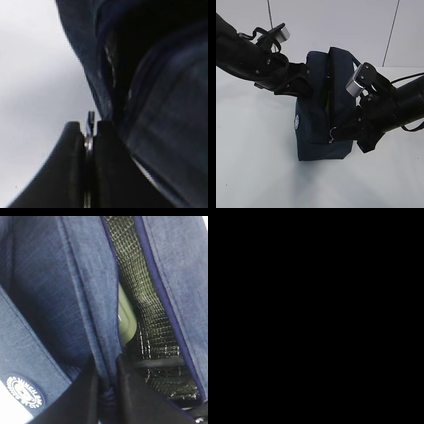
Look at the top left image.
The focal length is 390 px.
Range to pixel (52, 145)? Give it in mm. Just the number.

275

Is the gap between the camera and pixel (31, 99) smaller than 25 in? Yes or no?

yes

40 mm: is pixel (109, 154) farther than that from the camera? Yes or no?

yes

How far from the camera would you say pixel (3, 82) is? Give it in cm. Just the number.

29.8

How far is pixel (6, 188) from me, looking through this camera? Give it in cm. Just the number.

27.1

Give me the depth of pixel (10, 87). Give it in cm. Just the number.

29.6

